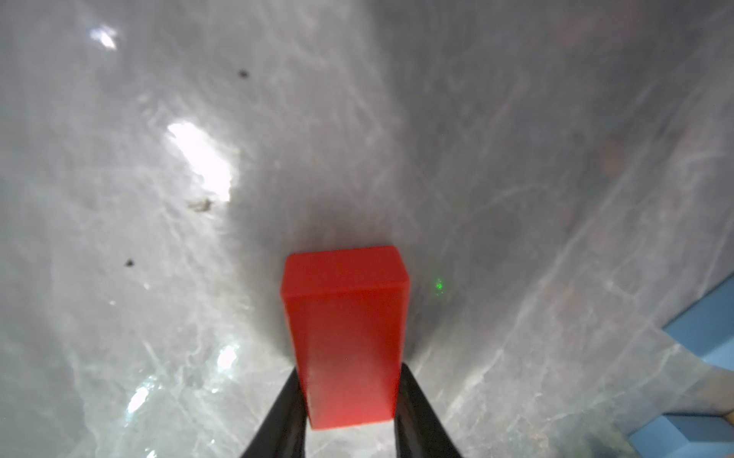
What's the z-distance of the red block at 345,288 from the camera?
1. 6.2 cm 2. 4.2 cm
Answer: 1
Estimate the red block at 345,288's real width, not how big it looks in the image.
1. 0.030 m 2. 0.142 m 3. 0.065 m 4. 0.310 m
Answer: 1
